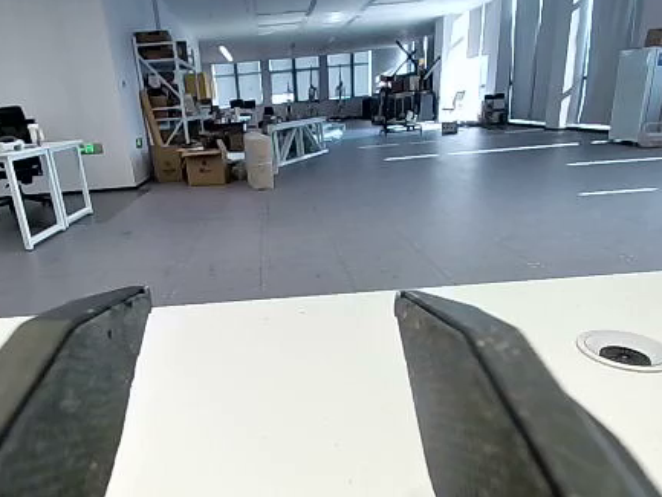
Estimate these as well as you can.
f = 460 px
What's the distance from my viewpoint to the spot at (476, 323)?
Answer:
approximately 0.075 m
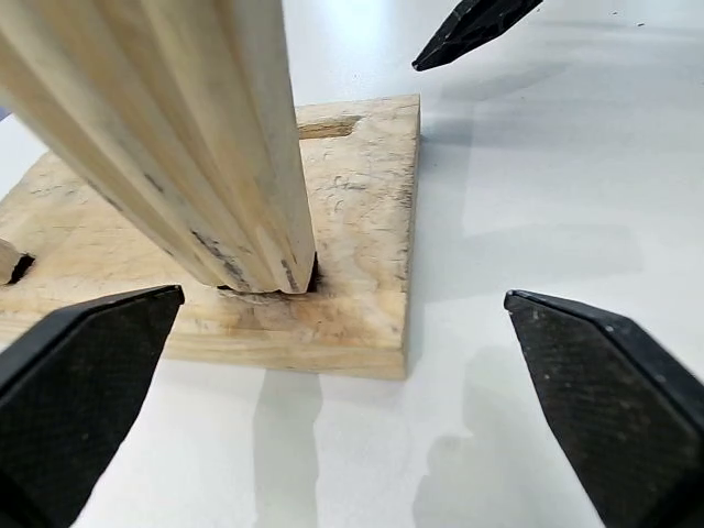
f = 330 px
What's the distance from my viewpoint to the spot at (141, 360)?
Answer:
approximately 0.080 m
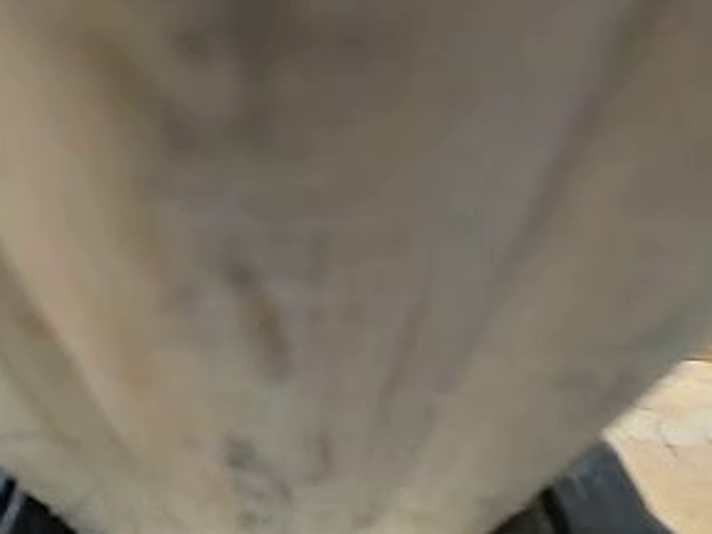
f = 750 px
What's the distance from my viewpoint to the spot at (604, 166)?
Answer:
approximately 0.037 m
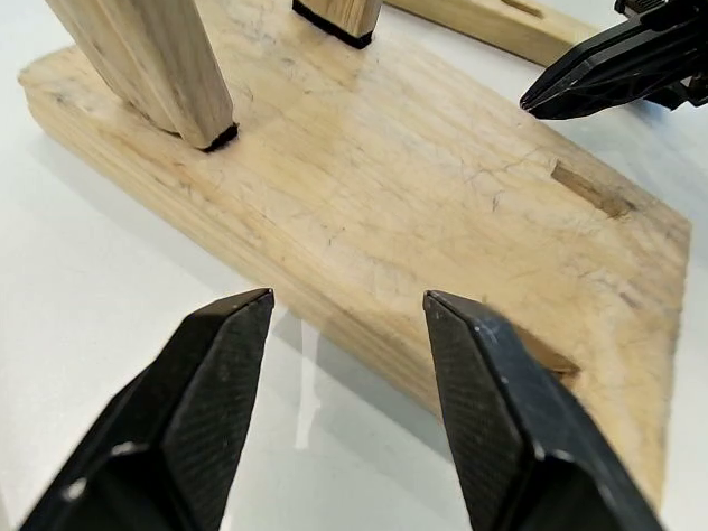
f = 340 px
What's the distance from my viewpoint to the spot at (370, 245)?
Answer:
approximately 0.116 m
